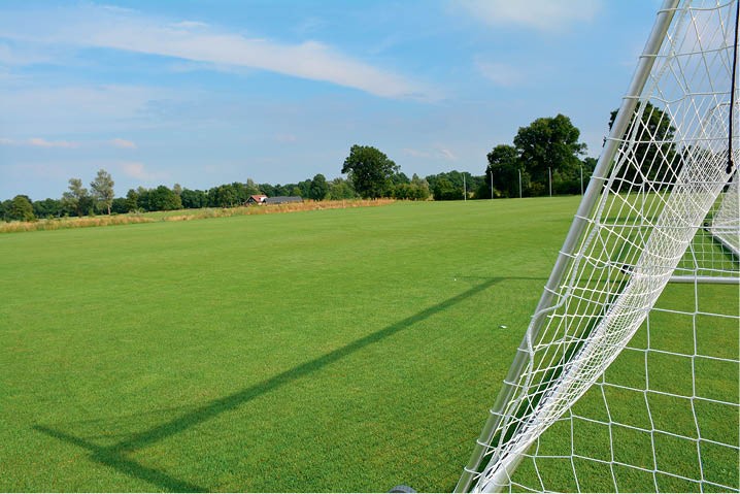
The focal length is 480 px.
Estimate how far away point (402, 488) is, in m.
2.06
